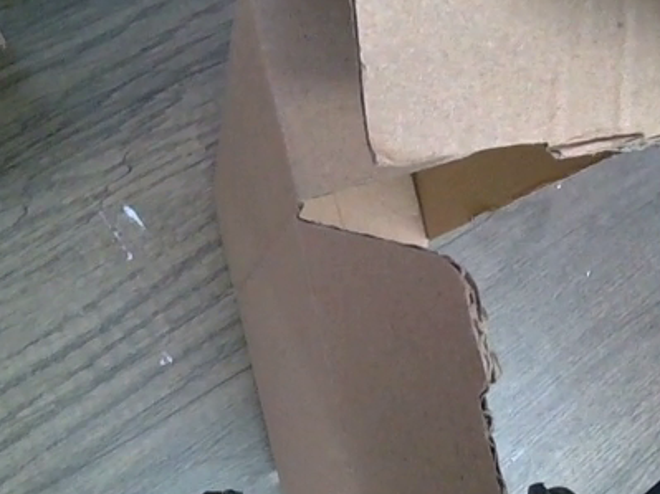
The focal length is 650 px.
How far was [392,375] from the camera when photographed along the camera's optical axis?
4.26 inches

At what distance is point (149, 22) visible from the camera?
298 mm

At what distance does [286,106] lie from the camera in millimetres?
126

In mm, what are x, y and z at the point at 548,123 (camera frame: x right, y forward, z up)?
(31, 91, 18)

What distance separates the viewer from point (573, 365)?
330 millimetres

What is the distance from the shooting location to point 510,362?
322 millimetres

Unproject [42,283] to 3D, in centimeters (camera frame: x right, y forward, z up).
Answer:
(-11.9, 27.8, -1.6)

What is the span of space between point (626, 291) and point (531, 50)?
0.958 ft

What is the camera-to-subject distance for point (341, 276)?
0.387 ft

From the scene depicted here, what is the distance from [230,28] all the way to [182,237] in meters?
0.098

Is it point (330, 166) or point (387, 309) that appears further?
point (330, 166)

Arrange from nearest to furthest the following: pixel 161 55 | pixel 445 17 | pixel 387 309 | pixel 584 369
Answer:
pixel 445 17 < pixel 387 309 < pixel 161 55 < pixel 584 369

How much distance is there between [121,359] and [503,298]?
0.603ft

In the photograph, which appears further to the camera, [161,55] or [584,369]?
[584,369]

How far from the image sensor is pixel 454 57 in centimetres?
8.4

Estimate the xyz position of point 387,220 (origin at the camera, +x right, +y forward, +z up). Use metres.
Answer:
(0.028, 0.314, 0.012)

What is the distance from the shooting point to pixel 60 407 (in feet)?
0.902

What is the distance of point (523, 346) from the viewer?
32.5 cm

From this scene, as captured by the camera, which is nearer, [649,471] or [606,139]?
[606,139]

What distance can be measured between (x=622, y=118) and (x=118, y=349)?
0.239m

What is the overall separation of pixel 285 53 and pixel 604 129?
61 mm

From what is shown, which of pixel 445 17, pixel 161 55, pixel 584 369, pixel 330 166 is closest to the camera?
pixel 445 17

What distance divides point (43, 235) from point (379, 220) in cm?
14.7
